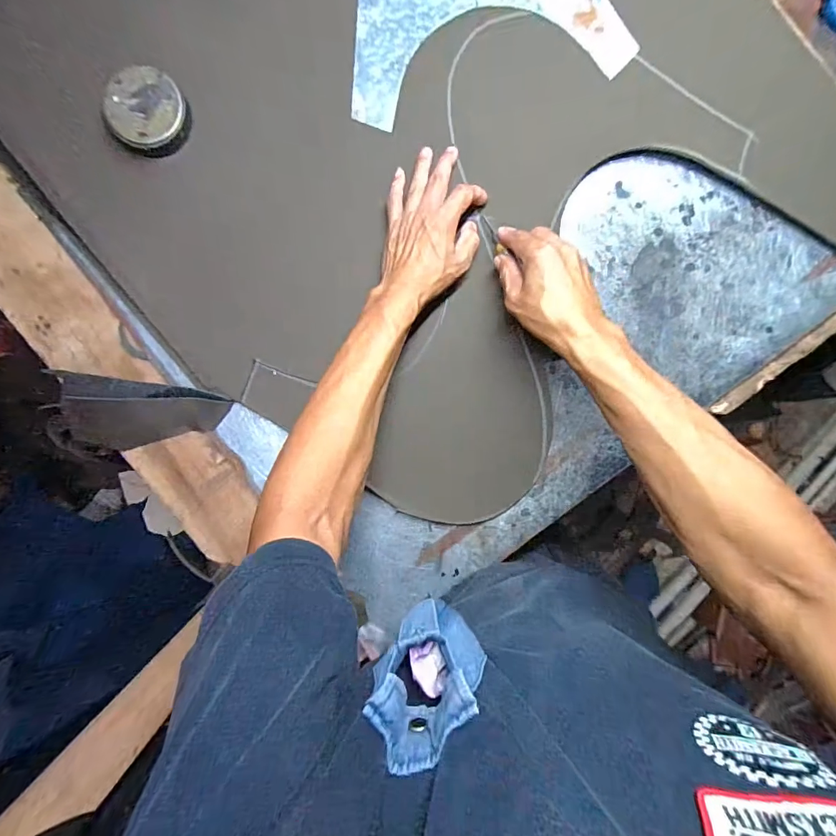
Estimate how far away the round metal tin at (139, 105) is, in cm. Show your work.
Edge pixels: (145, 65), (145, 155)
Real size ≈ 9.1 cm
Apparent size = 155 - 65 = 90 px
Focal length ≈ 430 px
Depth = focal length * real size / apparent size = 430 * 9.1 / 90 = 43.5 cm
